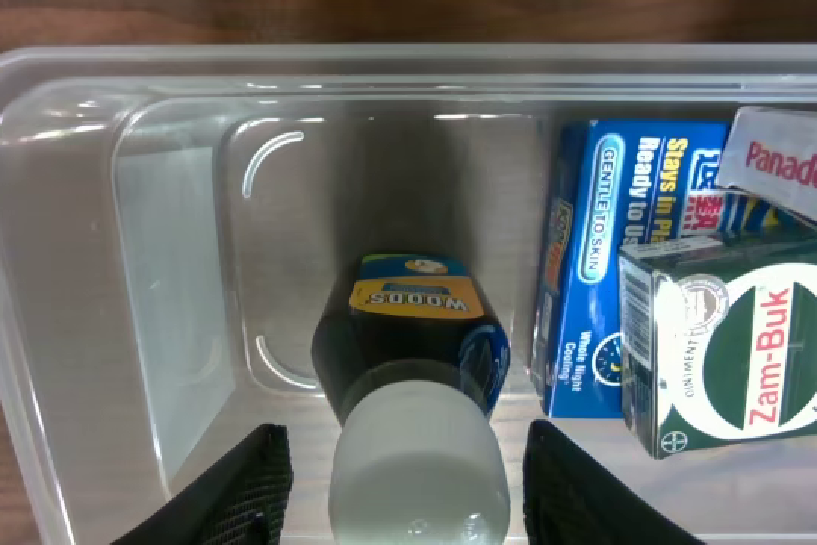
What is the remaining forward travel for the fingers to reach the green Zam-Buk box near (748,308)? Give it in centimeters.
4.3 cm
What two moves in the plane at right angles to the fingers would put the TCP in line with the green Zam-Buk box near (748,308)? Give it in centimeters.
right 9.6 cm and up 0.6 cm
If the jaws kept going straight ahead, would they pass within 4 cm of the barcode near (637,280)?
no
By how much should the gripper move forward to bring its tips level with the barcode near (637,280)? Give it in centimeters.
5.6 cm
